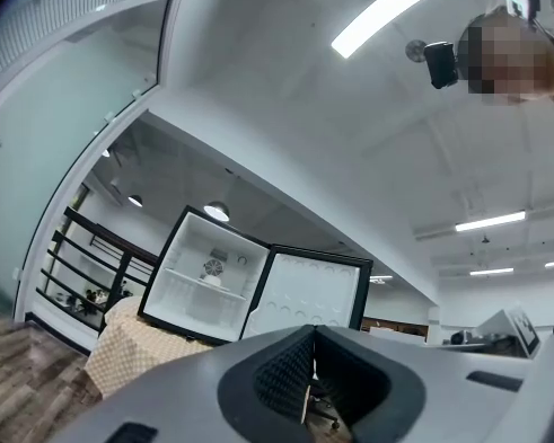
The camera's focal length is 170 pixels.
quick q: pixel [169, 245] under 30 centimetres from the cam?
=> No.
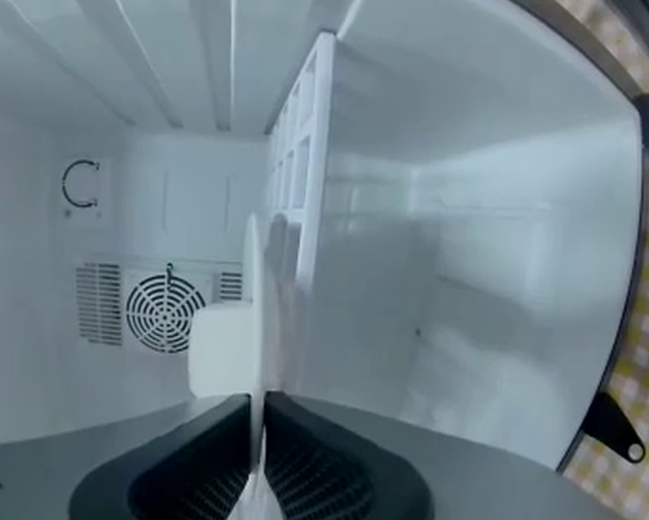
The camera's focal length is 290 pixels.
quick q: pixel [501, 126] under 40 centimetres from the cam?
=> Yes.
